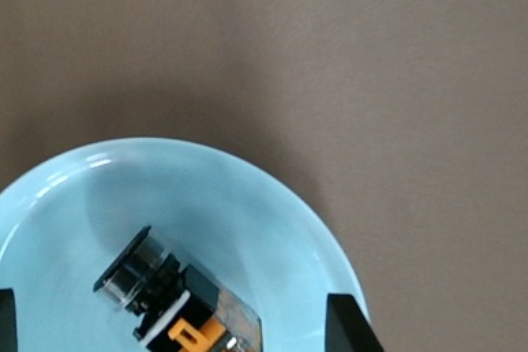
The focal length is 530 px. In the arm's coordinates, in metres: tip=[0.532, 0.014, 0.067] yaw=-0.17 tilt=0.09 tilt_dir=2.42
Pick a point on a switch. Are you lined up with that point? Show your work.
Switch: pixel (180, 317)
Going straight down, the gripper lands at: (196, 239)
Offset right in the image ≈ -0.004 m
Offset up in the image ≈ -0.021 m
Image right, in the arm's axes = (cos(yaw), sin(yaw)) = (cos(-0.17), sin(-0.17)) = (0.986, -0.169)
Image up, in the arm's axes = (-sin(yaw), cos(yaw)) = (0.169, 0.986)
Move = offset right × image right + offset up × image up = -0.004 × (0.986, -0.169) + (-0.021) × (0.169, 0.986) = (-0.007, -0.020) m
Target = tip + move = (0.532, 0.014) + (-0.007, -0.020) = (0.525, -0.006) m
Length of the move = √((-0.007)² + (-0.020)²) = 0.021 m
Lined up (within 0.02 m)? 0.021 ≥ 0.02, so no
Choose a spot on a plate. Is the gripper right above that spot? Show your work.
Plate: pixel (32, 250)
Going straight down, the gripper lands at: (196, 239)
Offset right in the image ≈ -0.074 m
Offset up in the image ≈ -0.006 m
Image right, in the arm's axes = (cos(yaw), sin(yaw)) = (cos(-0.17), sin(-0.17)) = (0.986, -0.169)
Image up, in the arm's axes = (-sin(yaw), cos(yaw)) = (0.169, 0.986)
Move = offset right × image right + offset up × image up = -0.074 × (0.986, -0.169) + (-0.006) × (0.169, 0.986) = (-0.074, 0.007) m
Target = tip + move = (0.532, 0.014) + (-0.074, 0.007) = (0.458, 0.021) m
Length of the move = √((-0.074)² + 0.007²) = 0.074 m
Lined up (within 0.02 m)? 0.074 ≥ 0.02, so no
